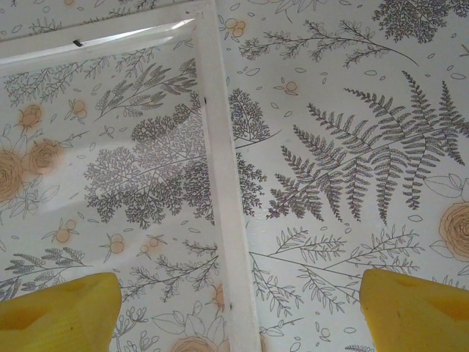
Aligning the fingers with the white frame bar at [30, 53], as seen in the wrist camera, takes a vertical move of 2.5 in up.
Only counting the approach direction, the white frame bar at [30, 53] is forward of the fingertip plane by 8.0 in.
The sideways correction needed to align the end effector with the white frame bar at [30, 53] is 7.1 in to the left.
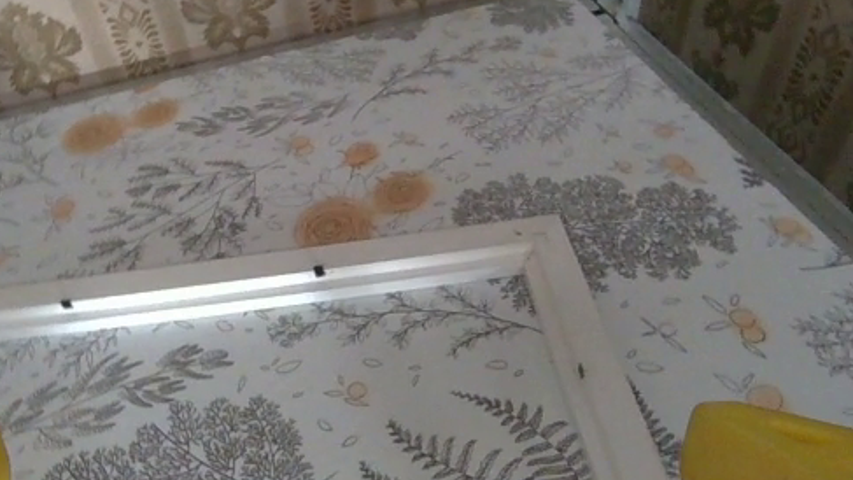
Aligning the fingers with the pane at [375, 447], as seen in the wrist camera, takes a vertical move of 5.3 in down.
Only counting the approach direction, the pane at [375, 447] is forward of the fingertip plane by 5.0 in.
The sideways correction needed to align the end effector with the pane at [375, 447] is 0.6 in to the right.
